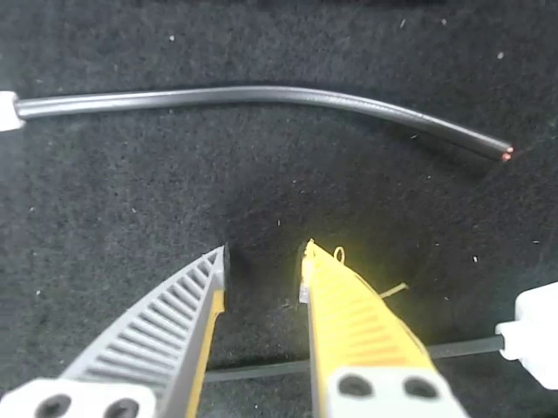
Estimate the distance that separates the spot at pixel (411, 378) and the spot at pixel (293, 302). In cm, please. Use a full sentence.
The direct distance between the spot at pixel (411, 378) and the spot at pixel (293, 302) works out to 6.2 cm.
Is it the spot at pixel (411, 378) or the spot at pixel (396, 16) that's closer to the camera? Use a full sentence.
Of the spot at pixel (396, 16) and the spot at pixel (411, 378), the one nearer the lens is the spot at pixel (411, 378).
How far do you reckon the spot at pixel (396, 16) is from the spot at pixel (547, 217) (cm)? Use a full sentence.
Measured in 3D, the distance from the spot at pixel (396, 16) to the spot at pixel (547, 217) is 7.9 cm.
